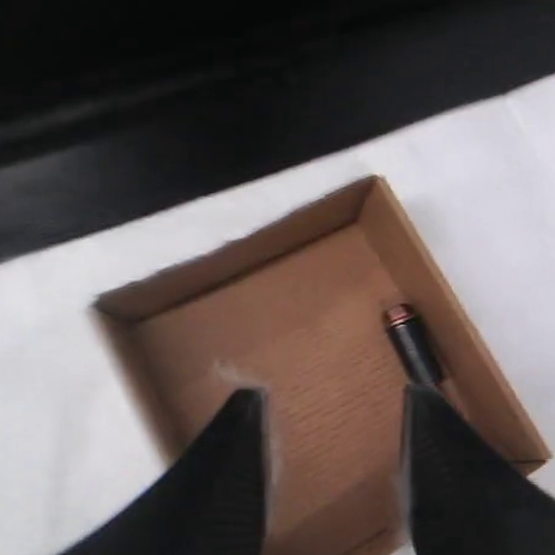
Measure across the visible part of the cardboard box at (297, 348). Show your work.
Actual size: about 16.4 cm
Edges: (234, 242), (401, 524)
Size in the image = sqrt((401 - 234)^2 + (524 - 242)^2) = 328 px
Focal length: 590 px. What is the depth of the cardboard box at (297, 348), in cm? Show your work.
Depth = focal length * actual size / size in the image = 590 * 16.4 / 328 = 29.5 cm
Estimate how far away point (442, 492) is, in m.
0.08
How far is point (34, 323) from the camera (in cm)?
31.0
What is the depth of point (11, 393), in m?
0.30
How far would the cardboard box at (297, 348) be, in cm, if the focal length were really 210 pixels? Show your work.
Depth = focal length * actual size / size in the image = 210 * 16.4 / 328 = 10.5 cm
